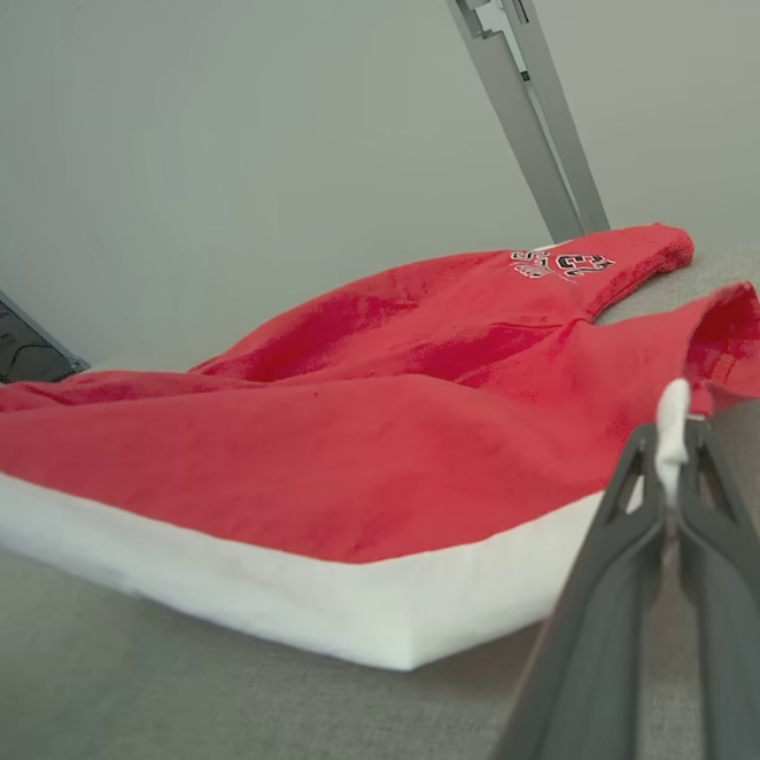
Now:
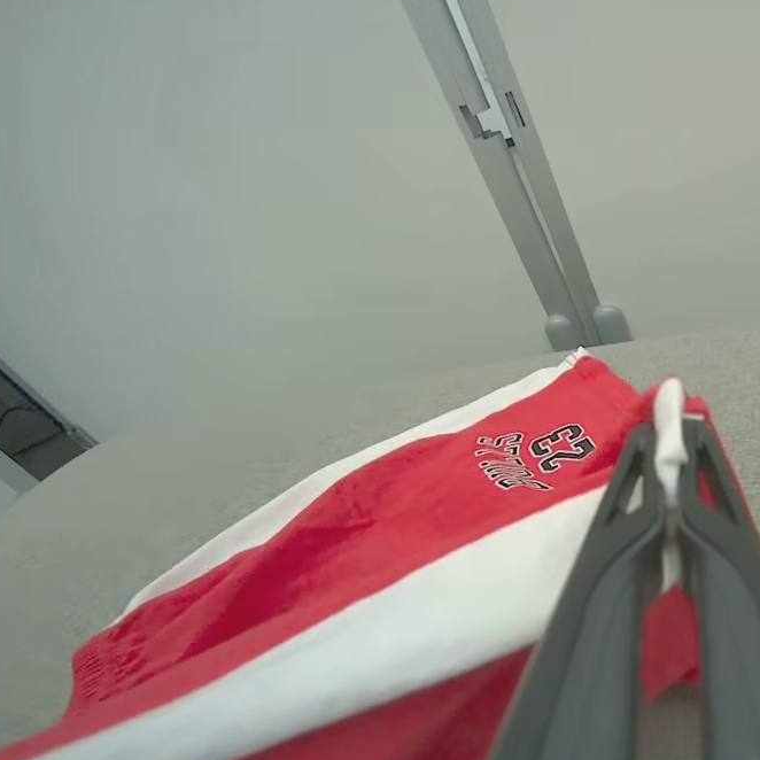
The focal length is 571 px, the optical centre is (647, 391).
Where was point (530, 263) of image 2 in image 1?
[536, 185]
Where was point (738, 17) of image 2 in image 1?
out of view
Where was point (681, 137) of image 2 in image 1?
[703, 35]
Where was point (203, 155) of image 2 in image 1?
[185, 63]
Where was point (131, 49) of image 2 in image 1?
out of view
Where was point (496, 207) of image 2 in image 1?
[498, 119]
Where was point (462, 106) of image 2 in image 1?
out of view
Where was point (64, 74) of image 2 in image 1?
out of view
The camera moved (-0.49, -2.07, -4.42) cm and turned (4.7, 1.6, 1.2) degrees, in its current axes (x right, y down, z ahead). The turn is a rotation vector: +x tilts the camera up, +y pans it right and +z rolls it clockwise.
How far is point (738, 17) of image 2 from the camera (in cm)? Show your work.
Same point in image 1: out of view, so can't triangulate
Depth by eye ~ 51.6 cm
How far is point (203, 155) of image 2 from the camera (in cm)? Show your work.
Same point in image 1: (185, 63)
Lens distortion: too large to triangulate
Depth by eye ~ 66.3 cm
